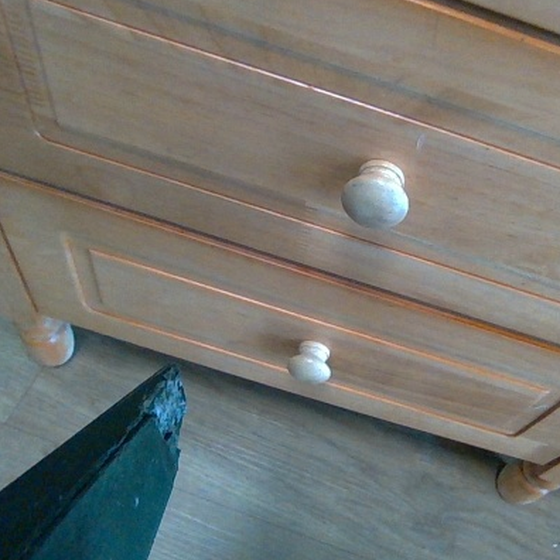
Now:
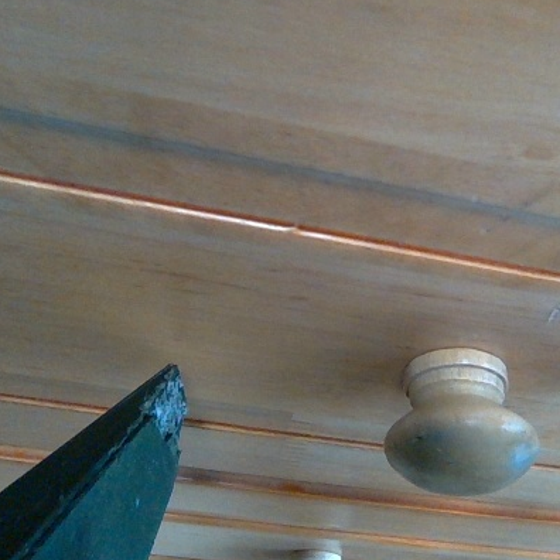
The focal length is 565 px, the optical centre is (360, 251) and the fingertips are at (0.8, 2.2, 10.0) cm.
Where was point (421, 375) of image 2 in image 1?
[363, 170]
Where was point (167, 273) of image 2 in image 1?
[261, 104]
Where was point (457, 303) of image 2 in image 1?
[377, 132]
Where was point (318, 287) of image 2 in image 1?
[320, 117]
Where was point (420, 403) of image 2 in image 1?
[358, 176]
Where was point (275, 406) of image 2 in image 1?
[298, 193]
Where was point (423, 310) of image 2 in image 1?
[363, 135]
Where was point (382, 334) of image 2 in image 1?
[347, 148]
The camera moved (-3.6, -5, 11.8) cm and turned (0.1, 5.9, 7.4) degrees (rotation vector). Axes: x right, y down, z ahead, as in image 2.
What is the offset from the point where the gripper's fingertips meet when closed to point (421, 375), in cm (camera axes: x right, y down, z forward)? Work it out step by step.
Same point in image 1: (363, 170)
Lens distortion: small
Corrected for the turn = (363, 170) rotated by (-0.1, -5.9, -7.4) degrees = (294, 175)
Shift in y = 175 - 375 = -200 px
Pixels from centre = 175 - 251 = -76 px
Depth = (focal length · move down - pixels from centre · move ahead) / shift = (565 · (-5) - (-76) · 11.8) / (-200) = (-2825 - (-896.8)) / (-200) = -1928.2 / (-200) = 9.6 cm
Right of the camera = (x - centre x) · depth / focal length = (421 - 360) · 9.6 / 565 = 1.0 cm
Down from the camera = (y - centre y) · depth / focal length = (375 - 251) · 9.6 / 565 = 2.1 cm
From the fingertips = (right, down, depth) - fingertips = (1.0, 2.1, 9.6) - (0.8, 2.2, 10.0) = (0.2, -0.1, -0.4) cm
If I closed now, would that point be between the fingertips? yes
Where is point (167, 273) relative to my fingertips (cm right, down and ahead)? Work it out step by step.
Same point in image 1: (261, 104)
Lens distortion: small
Corrected for the turn = (261, 104) rotated by (-0.1, -5.9, -7.4) degrees = (181, 119)
Shift in y = 119 - 273 = -154 px
Pixels from centre = 119 - 251 = -132 px
Depth = (focal length · move down - pixels from centre · move ahead) / shift = (565 · (-5) - (-132) · 11.8) / (-154) = (-2825 - (-1557.6)) / (-154) = -1267.4 / (-154) = 8.2 cm
Right of the camera = (x - centre x) · depth / focal length = (167 - 360) · 8.2 / 565 = -2.8 cm
Down from the camera = (y - centre y) · depth / focal length = (273 - 251) · 8.2 / 565 = 0.3 cm
From the fingertips = (right, down, depth) - fingertips = (-2.8, 0.3, 8.2) - (0.8, 2.2, 10.0) = (-3.6, -1.9, -1.8) cm
If I closed now, would that point be between the fingertips? no
